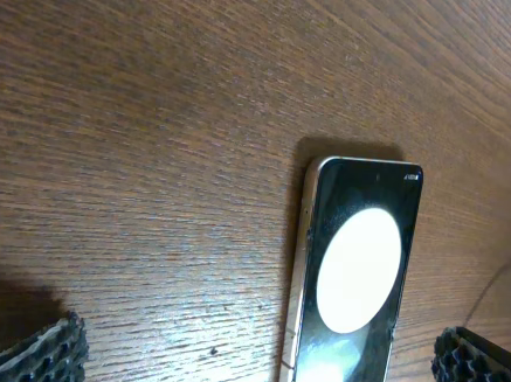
State the distance between the gripper fingertips and the phone at (363, 192). Answer in centimeters. Number only. Answer: 8.0
